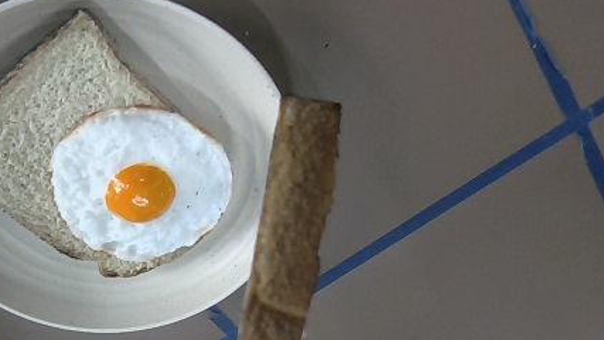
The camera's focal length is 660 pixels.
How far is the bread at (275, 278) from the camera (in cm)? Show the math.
Real size ≈ 1.7 cm
Edge pixels: (250, 274), (314, 285)
Size in pixels = √((314 - 250)² + (285 - 274)²) = 65 px
Depth = focal length × real size / size in pixels = 660 × 1.7 / 65 = 17.3 cm
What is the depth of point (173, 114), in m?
0.324
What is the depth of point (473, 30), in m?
0.339
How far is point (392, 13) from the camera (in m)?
0.330
